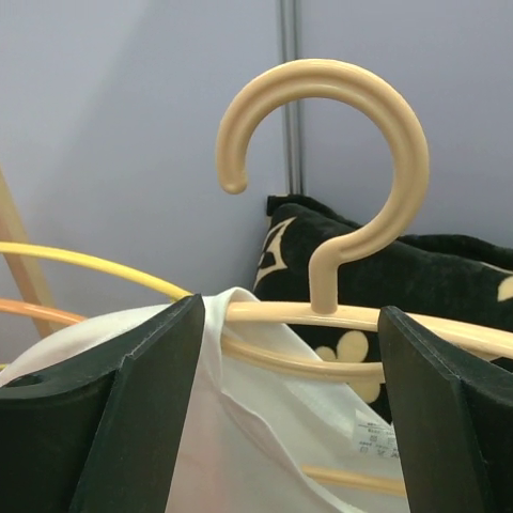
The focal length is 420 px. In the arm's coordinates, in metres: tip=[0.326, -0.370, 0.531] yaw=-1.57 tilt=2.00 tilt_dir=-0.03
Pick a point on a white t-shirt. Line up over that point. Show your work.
White t-shirt: pixel (258, 422)
Where the gripper would land: (289, 312)
Error right in the picture ≈ -0.015 m
Error up in the picture ≈ -0.009 m
Picture right, in the arm's axes = (cos(yaw), sin(yaw)) = (cos(-1.57), sin(-1.57)) = (0.001, -1.000)
Picture up, in the arm's axes = (-sin(yaw), cos(yaw)) = (1.000, 0.001)
Move = error right · picture right + error up · picture up = -0.015 · (0.001, -1.000) + (-0.009) · (1.000, 0.001) = (-0.009, 0.015) m
Goal = tip + move = (0.326, -0.370) + (-0.009, 0.015) = (0.317, -0.355) m
Distance to move = √((-0.009)² + 0.015²) = 0.017 m
Lined up before the move (within 0.02 m)? 0.017 < 0.02, so yes
